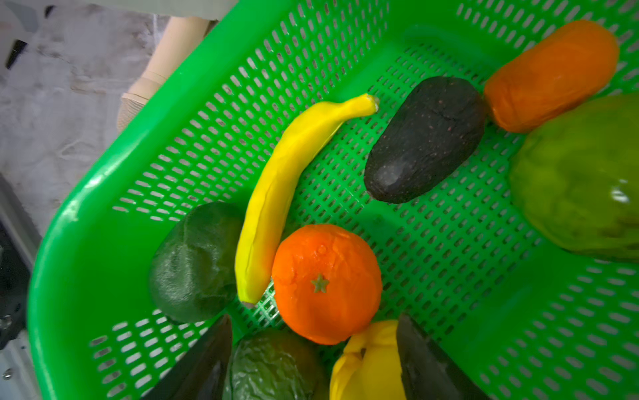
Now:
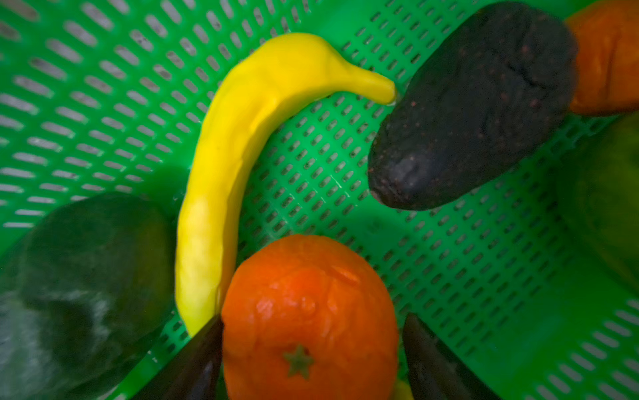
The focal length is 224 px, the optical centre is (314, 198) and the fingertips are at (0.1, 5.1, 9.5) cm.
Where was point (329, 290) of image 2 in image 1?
[333, 242]
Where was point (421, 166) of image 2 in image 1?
[390, 170]
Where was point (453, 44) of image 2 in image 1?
[405, 102]
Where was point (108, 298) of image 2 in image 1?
[220, 250]
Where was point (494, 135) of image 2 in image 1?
[428, 148]
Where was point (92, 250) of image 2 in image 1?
[213, 225]
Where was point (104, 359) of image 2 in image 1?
[215, 285]
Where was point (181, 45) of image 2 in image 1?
[259, 120]
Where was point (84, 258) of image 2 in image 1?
[210, 229]
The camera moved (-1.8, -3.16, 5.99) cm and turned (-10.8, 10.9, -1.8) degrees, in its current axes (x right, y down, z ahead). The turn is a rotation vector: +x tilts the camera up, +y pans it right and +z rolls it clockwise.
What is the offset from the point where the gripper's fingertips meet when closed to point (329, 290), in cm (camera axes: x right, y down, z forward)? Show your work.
Match in image 1: (333, 242)
Lens distortion: small
Corrected for the turn = (333, 242) rotated by (10.8, -10.9, 1.8) degrees = (289, 199)
Shift in y = 199 - 290 = -91 px
Pixels from centre = 199 - 198 = 1 px
Depth = (focal length * move down - pixels from centre * move ahead) / shift = (224 * (-3.16) - 1 * 5.99) / (-91) = (-707.84 - 5.99) / (-91) = -713.83 / (-91) = 7.8 cm
Right of the camera: about 0.5 cm
Down from the camera: about 3.0 cm
Offset = (right, down, depth) - fingertips = (0.5, 3.0, 7.8) - (0.1, 5.1, 9.5) = (0.4, -2.1, -1.7) cm
Between the fingers? no
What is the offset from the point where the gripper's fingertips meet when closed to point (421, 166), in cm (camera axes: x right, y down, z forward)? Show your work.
Match in image 1: (390, 170)
Lens distortion: small
Corrected for the turn = (390, 170) rotated by (10.8, -10.9, 1.8) degrees = (348, 130)
Shift in x = 348 - 421 = -73 px
Pixels from centre = 348 - 314 = 34 px
Depth = (focal length * move right - pixels from centre * move ahead) / shift = (224 * (-1.8) - 34 * 5.99) / (-73) = (-403.2 - 203.66) / (-73) = -606.86 / (-73) = 8.3 cm
Right of the camera = (x - centre x) * depth / focal length = (421 - 314) * 8.3 / 224 = 4.0 cm
Down from the camera = (y - centre y) * depth / focal length = (166 - 198) * 8.3 / 224 = -1.2 cm
Offset = (right, down, depth) - fingertips = (4.0, -1.2, 8.3) - (0.1, 5.1, 9.5) = (3.9, -6.3, -1.2) cm
Between the fingers? no
